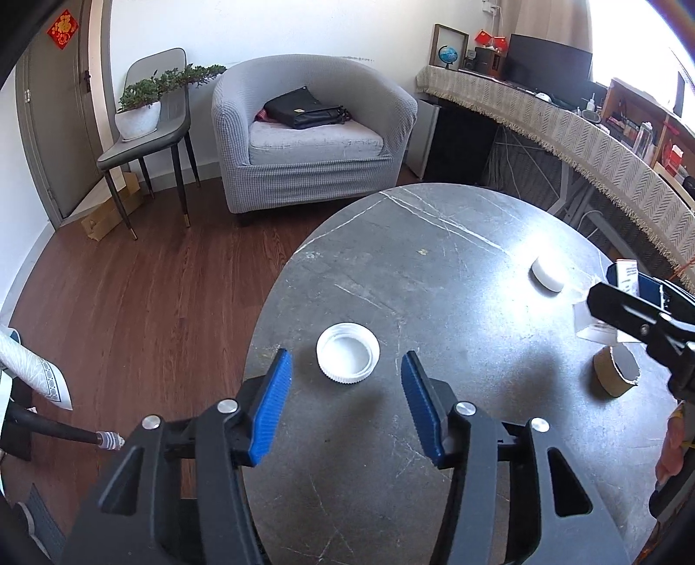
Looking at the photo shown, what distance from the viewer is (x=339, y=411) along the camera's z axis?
118mm

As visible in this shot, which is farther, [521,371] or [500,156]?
[500,156]

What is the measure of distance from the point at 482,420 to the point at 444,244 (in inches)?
6.60

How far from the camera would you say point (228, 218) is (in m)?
1.053

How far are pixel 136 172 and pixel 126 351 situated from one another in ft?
3.622

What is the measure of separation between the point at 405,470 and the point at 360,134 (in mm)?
993

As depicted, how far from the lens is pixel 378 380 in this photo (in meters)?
0.130

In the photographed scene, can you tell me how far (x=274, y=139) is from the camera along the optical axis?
77.2 centimetres

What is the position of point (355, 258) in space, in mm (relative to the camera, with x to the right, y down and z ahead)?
(7, -21, 187)

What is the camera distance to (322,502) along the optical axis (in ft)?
0.288

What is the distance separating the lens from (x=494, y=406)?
0.398 ft

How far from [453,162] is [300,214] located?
0.964 m

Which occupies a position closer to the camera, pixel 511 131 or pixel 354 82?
pixel 354 82

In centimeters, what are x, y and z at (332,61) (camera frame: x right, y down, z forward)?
(-5.8, -106.8, 91.8)

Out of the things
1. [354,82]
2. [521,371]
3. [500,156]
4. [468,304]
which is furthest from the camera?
[500,156]

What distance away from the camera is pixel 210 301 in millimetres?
771

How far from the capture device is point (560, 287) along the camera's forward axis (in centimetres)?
18.4

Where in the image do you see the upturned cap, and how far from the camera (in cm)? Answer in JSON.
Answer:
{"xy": [348, 359], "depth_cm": 13.1}
